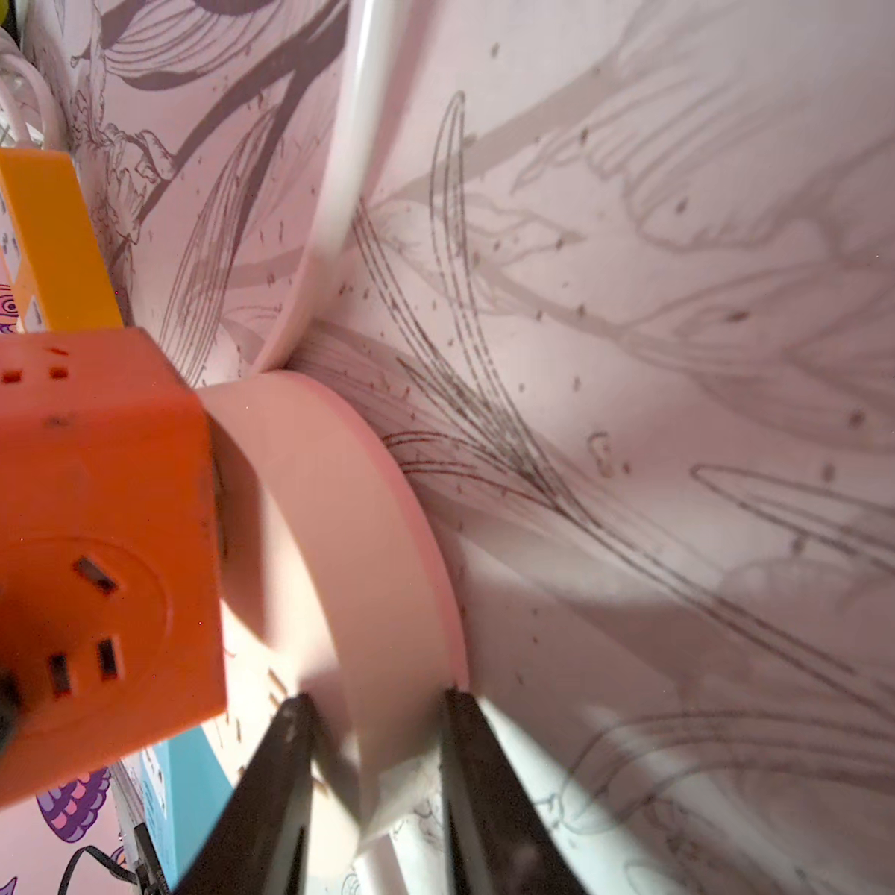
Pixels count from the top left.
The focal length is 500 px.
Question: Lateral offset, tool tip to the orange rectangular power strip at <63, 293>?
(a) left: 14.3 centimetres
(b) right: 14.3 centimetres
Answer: (a) left: 14.3 centimetres

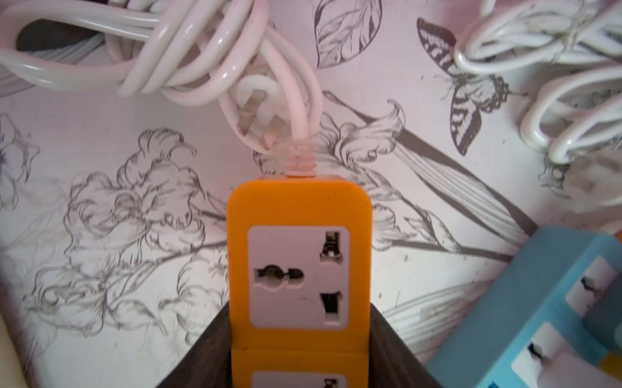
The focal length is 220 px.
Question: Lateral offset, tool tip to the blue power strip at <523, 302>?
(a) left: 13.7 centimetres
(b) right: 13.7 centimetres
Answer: (b) right: 13.7 centimetres

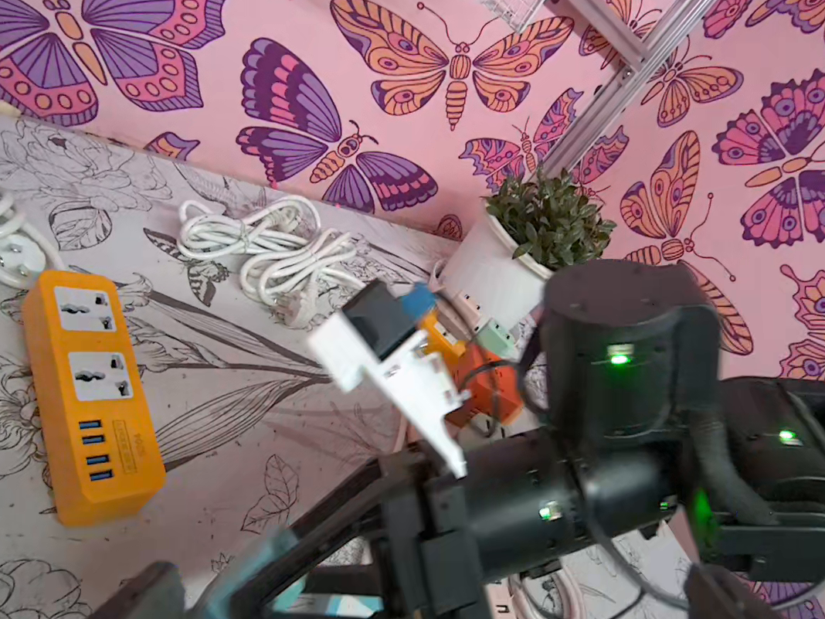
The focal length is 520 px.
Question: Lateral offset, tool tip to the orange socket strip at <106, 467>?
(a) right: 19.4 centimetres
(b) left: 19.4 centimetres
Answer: (b) left: 19.4 centimetres

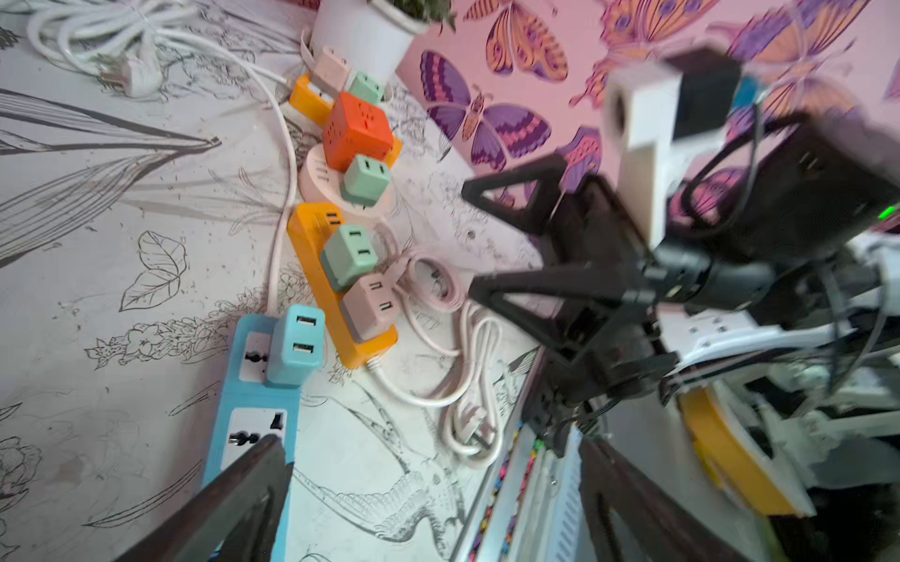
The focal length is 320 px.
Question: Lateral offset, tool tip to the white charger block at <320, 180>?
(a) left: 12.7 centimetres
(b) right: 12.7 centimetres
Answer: (a) left: 12.7 centimetres

